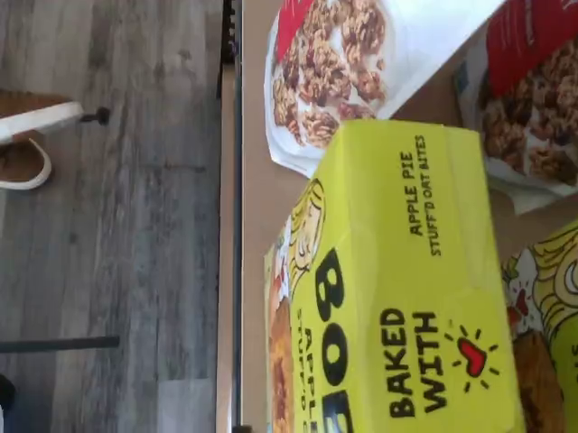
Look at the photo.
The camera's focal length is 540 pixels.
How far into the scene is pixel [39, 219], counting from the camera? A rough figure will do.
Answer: 1.03 meters
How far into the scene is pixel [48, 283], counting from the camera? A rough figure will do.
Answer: 0.99 meters
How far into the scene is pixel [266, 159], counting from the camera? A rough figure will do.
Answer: 0.34 meters
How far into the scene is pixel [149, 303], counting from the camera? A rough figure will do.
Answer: 1.00 meters
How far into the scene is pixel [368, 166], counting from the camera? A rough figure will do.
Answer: 0.17 meters
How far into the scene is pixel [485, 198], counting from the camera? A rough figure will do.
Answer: 0.17 meters
